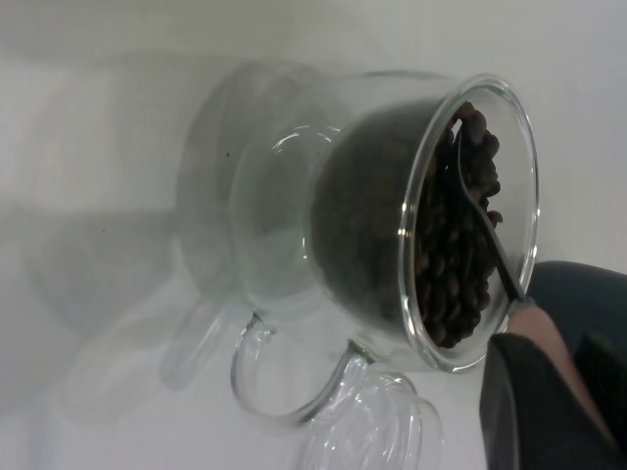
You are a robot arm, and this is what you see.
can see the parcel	no
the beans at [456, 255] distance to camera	17 centimetres
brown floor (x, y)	not found
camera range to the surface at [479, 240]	18 centimetres
